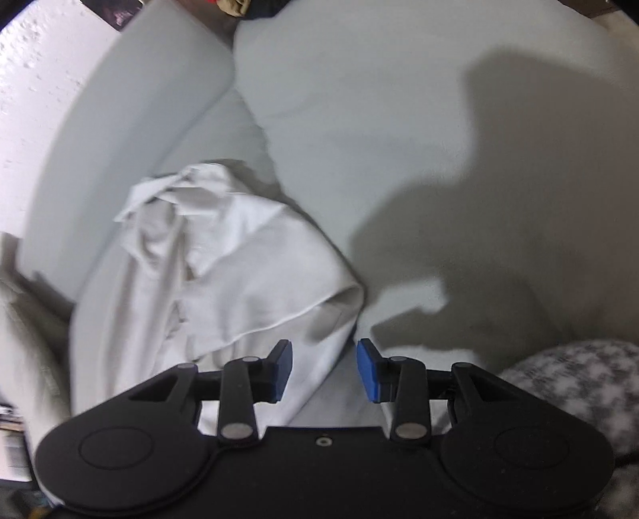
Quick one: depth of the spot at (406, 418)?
6.2 cm.

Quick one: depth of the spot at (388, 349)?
18.3 cm.

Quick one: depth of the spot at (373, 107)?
18.2 cm.

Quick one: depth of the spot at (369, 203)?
19.7 cm.

